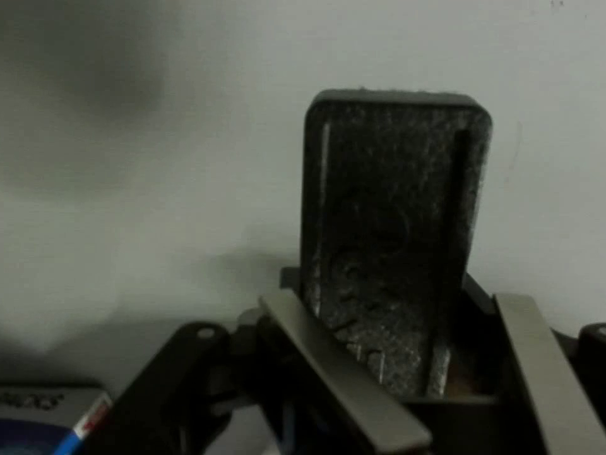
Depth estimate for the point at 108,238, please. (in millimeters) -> 297 mm from the camera.
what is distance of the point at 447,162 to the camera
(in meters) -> Approximately 0.12 m.
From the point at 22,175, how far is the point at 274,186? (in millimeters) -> They're about 166 mm apart.
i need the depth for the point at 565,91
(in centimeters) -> I'd estimate 21 cm.
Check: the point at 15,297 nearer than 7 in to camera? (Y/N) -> N
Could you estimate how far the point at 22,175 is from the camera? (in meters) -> The camera is 0.29 m from the point at 22,175.
